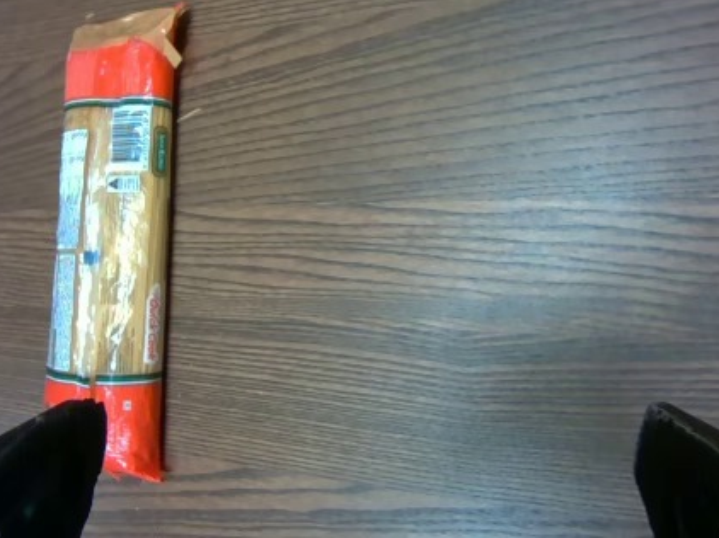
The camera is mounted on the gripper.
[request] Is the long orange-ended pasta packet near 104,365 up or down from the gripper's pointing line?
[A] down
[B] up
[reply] [A] down
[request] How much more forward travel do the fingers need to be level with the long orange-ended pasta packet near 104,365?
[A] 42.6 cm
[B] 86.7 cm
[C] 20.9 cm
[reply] [C] 20.9 cm
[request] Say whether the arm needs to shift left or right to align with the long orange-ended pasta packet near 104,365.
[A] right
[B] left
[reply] [B] left
